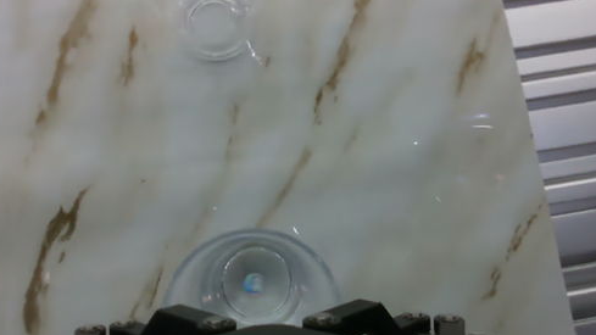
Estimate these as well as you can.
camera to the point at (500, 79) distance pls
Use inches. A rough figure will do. 17 inches.
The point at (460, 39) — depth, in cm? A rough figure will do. 42 centimeters.
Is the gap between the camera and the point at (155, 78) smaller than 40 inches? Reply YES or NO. YES.
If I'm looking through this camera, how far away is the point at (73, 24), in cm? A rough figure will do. 40 centimeters.
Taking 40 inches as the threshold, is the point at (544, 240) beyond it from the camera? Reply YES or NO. NO.
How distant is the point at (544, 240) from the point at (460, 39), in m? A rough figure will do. 0.16 meters.
